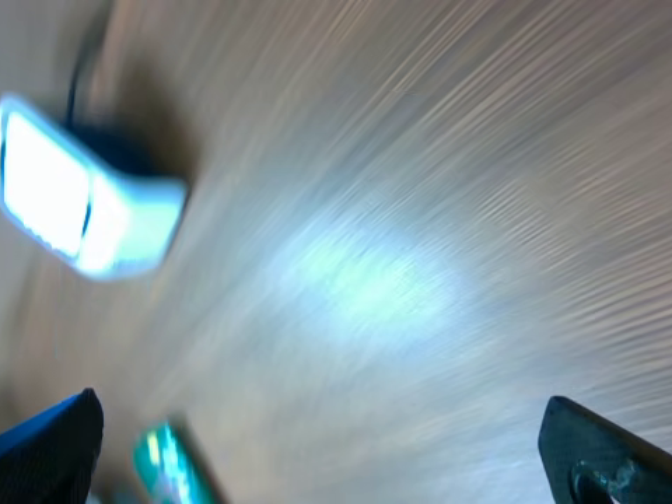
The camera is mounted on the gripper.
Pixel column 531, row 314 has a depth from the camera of 216 millimeters.
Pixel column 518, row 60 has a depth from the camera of 190 millimeters.
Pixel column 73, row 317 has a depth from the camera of 549 millimeters.
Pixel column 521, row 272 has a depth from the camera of 214 millimeters.
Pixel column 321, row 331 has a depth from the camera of 301 millimeters.
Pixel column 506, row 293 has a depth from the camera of 221 millimeters.
